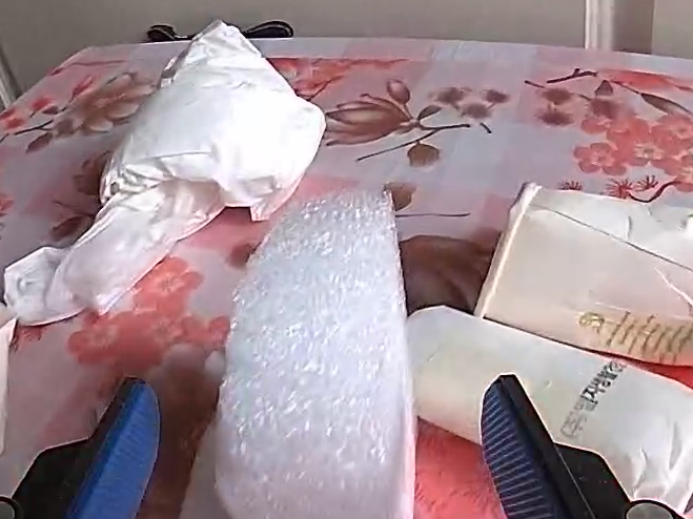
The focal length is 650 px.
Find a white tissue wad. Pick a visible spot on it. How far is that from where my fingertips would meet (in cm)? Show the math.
Where the fingertips would meet: at (326, 411), depth ≈ 12.9 cm
White tissue wad: at (223, 132), depth ≈ 24.4 cm
Forward = object depth − fingertip depth = 24.4 − 12.9 = 11.5 cm
Right of the fingertips ≈ -3.8 cm
Down from the fingertips ≈ -7.4 cm
Total distance = √(forward² + right² + down²) = √(11.5² + (-3.8)² + (-7.4)²) = 14.2 cm
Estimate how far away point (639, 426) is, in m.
0.138
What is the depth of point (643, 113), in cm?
28.7
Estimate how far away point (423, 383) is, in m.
0.172
